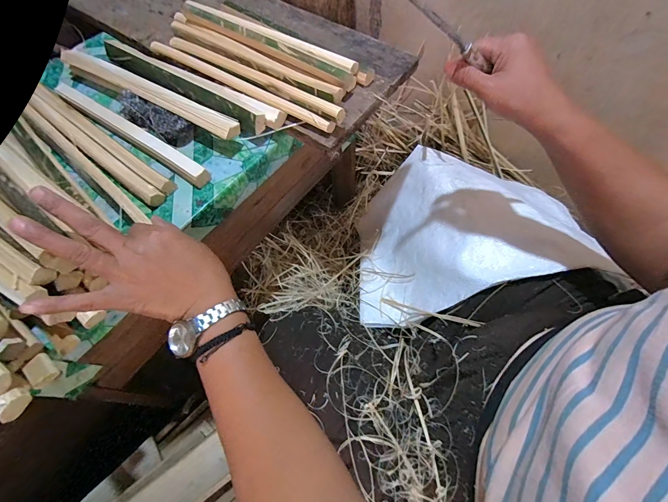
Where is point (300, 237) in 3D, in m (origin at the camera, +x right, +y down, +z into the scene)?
(-0.077, -0.032, 0.763)

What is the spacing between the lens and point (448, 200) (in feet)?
1.81

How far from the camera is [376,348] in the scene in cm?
47.5

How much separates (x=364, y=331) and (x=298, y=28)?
0.48m

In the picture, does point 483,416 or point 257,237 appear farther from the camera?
point 257,237

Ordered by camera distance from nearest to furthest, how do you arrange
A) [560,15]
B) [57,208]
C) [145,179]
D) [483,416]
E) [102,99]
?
1. [57,208]
2. [483,416]
3. [145,179]
4. [102,99]
5. [560,15]

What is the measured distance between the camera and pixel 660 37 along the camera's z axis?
1.830 ft

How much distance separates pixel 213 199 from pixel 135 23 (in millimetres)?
385

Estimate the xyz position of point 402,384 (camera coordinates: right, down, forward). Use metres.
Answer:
(0.086, 0.168, 0.409)

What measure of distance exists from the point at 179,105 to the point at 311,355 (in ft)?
1.23

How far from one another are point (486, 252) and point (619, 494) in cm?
34.7

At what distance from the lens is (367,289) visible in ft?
2.02

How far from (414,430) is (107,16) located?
76.5 cm

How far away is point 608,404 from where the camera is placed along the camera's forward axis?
8.17 inches

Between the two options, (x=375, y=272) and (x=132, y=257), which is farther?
(x=375, y=272)

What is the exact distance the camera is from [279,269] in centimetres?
64.8

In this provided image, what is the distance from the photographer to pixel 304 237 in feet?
2.45

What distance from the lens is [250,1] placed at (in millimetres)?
544

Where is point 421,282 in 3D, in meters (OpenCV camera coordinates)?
(0.150, 0.053, 0.562)

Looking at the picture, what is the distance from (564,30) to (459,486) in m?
0.75

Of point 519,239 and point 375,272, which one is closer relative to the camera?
point 519,239

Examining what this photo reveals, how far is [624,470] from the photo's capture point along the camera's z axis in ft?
0.57

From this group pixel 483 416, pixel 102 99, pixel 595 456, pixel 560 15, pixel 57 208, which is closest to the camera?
pixel 595 456
